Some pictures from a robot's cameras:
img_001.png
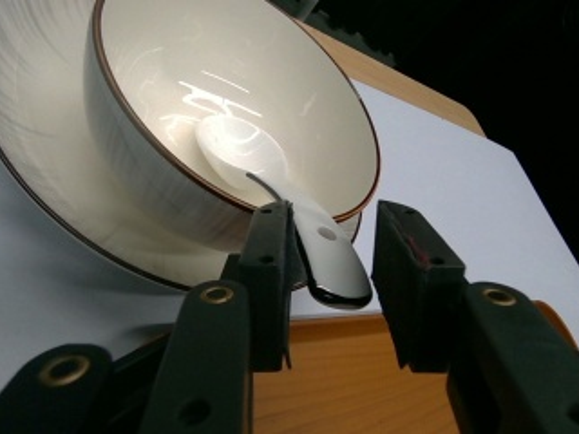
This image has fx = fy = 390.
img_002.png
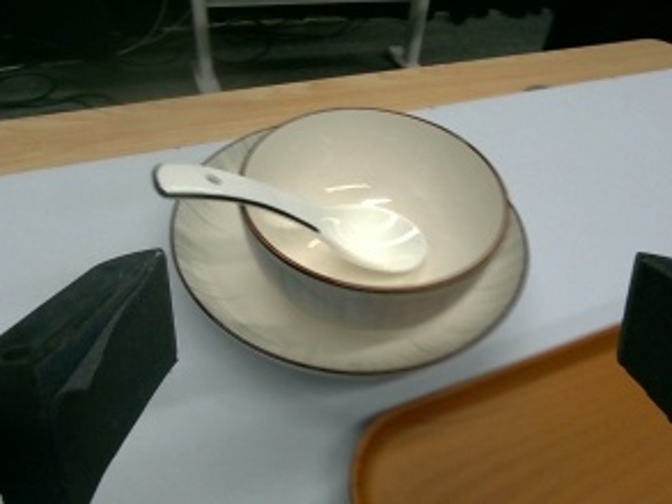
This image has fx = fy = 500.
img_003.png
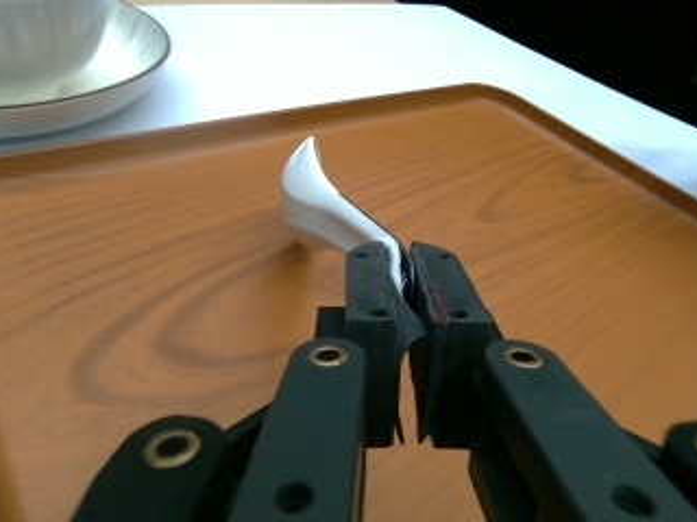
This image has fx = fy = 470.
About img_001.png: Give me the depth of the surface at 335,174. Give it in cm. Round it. 17
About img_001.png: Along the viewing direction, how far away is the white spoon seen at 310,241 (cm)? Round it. 9
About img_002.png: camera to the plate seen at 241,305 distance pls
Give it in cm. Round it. 24
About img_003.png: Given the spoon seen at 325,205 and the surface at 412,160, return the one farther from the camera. surface at 412,160
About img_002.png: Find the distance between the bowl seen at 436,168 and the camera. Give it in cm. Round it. 25
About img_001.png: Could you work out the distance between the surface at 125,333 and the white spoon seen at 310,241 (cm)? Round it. 9
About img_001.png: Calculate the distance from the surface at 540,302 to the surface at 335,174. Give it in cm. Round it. 27
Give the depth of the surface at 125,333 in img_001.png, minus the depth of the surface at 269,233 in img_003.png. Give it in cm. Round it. -7
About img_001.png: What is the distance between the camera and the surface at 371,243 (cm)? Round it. 26
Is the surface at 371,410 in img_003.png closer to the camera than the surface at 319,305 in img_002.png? Yes
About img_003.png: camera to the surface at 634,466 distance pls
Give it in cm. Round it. 5
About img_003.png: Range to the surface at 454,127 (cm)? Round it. 34
